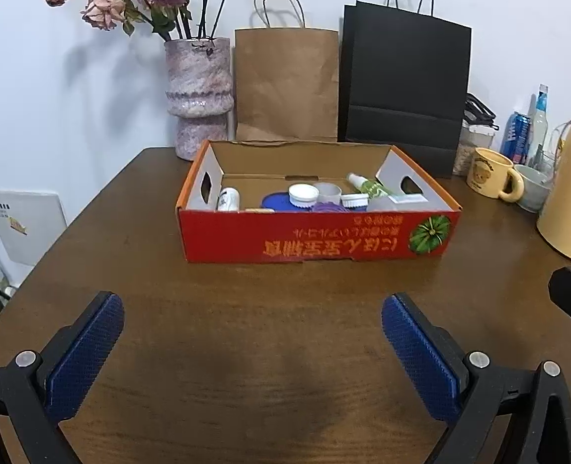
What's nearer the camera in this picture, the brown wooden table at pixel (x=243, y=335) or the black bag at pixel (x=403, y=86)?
brown wooden table

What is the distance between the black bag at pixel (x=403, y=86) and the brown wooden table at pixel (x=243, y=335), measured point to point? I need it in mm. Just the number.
494

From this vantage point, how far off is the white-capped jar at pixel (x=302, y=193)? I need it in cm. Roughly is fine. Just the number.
40

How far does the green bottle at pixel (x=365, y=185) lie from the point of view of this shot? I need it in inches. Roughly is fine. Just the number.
18

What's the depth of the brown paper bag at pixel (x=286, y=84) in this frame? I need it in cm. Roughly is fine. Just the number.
53

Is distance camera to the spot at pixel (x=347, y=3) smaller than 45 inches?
yes

